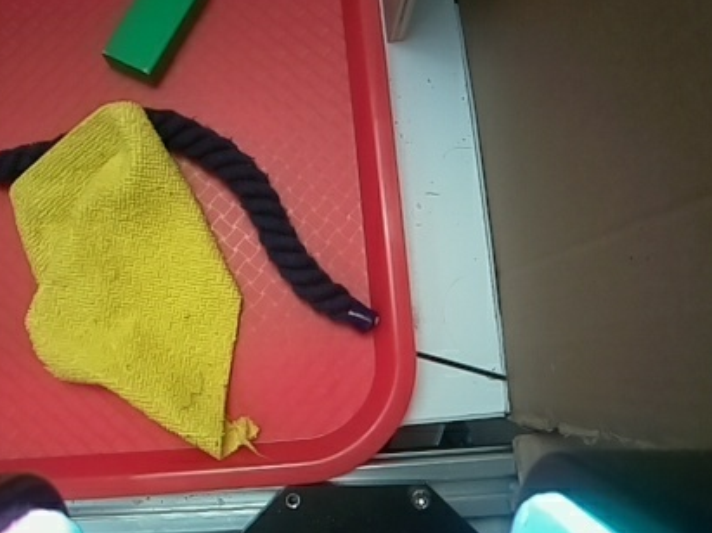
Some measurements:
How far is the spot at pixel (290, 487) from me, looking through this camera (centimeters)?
25.8 centimeters

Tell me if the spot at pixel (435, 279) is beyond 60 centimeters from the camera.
no

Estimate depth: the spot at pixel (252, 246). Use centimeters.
30.0 centimeters

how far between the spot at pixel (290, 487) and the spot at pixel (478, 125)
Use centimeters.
21.2 centimeters

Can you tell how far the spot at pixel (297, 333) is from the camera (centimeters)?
29.5 centimeters

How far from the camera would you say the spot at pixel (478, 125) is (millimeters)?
321 millimeters

